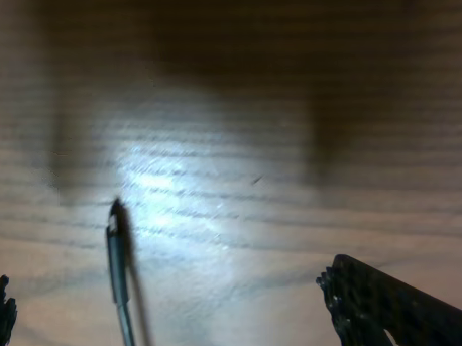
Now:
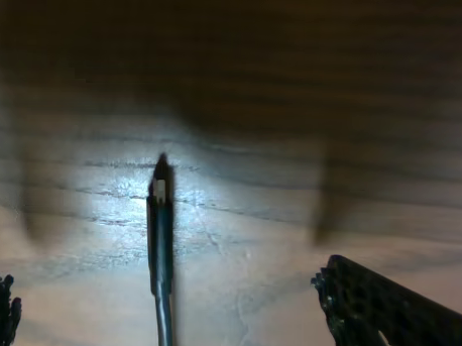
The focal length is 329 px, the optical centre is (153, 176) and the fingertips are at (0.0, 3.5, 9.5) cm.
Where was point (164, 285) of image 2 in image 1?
[121, 294]
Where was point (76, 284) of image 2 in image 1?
[63, 296]
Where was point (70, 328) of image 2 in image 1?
[60, 333]
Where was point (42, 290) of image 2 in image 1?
[37, 301]
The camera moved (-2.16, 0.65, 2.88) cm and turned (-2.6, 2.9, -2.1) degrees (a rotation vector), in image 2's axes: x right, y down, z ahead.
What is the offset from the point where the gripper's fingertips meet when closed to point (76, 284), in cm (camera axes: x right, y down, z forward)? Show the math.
Same point in image 1: (63, 296)
Lens distortion: small
With the camera's turn undone = (63, 296) rotated by (2.6, -2.9, 2.1) degrees = (42, 277)
Disparity in x = 42 - 76 = -34 px
Pixels from centre = 42 - 153 = -111 px
Depth = (focal length · move right - pixels from centre · move ahead) / disparity = (329 · (-2.16) - (-111) · 2.88) / (-34) = (-710.64 - (-319.68)) / (-34) = -390.96 / (-34) = 11.5 cm
Right of the camera = (x - centre x) · depth / focal length = (76 - 153) · 11.5 / 329 = -2.7 cm
Down from the camera = (y - centre y) · depth / focal length = (284 - 176) · 11.5 / 329 = 3.8 cm
Offset = (right, down, depth) - fingertips = (-2.7, 3.8, 11.5) - (0.0, 3.5, 9.5) = (-2.7, 0.3, 2.0) cm
Between the fingers? no
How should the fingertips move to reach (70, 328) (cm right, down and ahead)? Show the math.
Same point in image 1: (60, 333)
Lens distortion: small
With the camera's turn undone = (60, 333) rotated by (2.6, -2.9, 2.1) degrees = (38, 314)
Disparity in x = 38 - 70 = -32 px
Pixels from centre = 38 - 153 = -115 px
Depth = (focal length · move right - pixels from centre · move ahead) / disparity = (329 · (-2.16) - (-115) · 2.88) / (-32) = (-710.64 - (-331.2)) / (-32) = -379.44 / (-32) = 11.9 cm
Right of the camera = (x - centre x) · depth / focal length = (70 - 153) · 11.9 / 329 = -3.0 cm
Down from the camera = (y - centre y) · depth / focal length = (328 - 176) · 11.9 / 329 = 5.5 cm
Offset = (right, down, depth) - fingertips = (-3.0, 5.5, 11.9) - (0.0, 3.5, 9.5) = (-3.0, 2.0, 2.4) cm
Between the fingers? no
